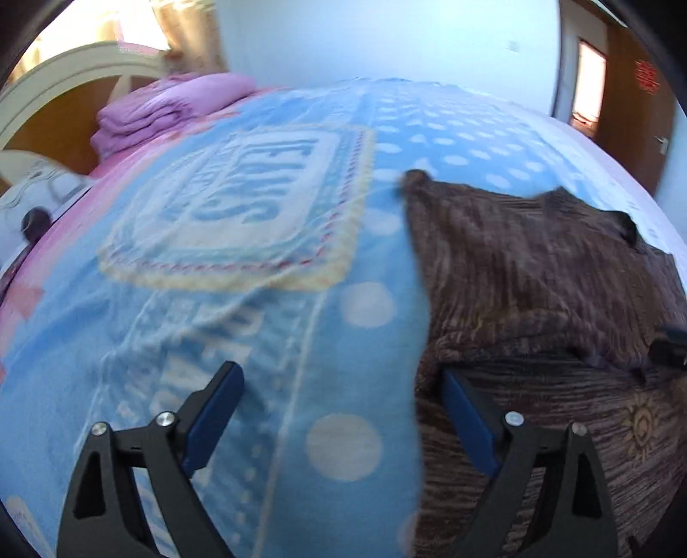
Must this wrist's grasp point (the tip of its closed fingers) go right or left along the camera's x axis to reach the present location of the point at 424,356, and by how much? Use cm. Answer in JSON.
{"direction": "right", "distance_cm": 4.0}

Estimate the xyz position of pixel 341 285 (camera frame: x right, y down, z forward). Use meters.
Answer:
(0.003, -0.004, 0.143)

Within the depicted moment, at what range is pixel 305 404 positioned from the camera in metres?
0.104

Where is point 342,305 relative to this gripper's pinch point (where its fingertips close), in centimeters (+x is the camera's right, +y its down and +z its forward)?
(0.4, -2.8, 0.4)

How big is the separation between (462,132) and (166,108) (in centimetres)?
74.6

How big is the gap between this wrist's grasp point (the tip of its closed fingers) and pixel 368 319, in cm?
2.7

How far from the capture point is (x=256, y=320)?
13.1cm

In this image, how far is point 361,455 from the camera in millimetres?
89

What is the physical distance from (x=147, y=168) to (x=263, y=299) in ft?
1.307

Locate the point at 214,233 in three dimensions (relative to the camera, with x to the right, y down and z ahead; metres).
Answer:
(-0.093, -0.045, 0.183)

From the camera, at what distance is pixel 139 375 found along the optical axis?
0.110 m

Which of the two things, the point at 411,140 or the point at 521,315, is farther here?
the point at 411,140

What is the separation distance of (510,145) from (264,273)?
41.8 centimetres

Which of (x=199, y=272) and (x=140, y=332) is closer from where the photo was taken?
(x=140, y=332)

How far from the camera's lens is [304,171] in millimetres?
234

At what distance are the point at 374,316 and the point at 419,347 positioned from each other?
2.7 cm

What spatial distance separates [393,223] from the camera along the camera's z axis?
0.175 m

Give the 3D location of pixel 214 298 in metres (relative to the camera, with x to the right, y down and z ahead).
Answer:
(-0.071, 0.004, 0.142)

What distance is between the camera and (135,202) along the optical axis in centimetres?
24.6

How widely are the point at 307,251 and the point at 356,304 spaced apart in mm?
51

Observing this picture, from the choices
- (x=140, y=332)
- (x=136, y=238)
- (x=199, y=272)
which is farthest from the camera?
(x=136, y=238)

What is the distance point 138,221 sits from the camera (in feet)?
0.701

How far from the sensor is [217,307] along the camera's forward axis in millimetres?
137

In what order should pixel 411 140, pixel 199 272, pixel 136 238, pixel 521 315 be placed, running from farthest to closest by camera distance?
1. pixel 411 140
2. pixel 136 238
3. pixel 199 272
4. pixel 521 315

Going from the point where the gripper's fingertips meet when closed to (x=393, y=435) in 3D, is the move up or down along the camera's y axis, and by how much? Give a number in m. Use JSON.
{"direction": "down", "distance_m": 0.023}

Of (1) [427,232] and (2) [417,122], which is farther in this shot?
(2) [417,122]

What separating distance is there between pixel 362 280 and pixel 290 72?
2.088m
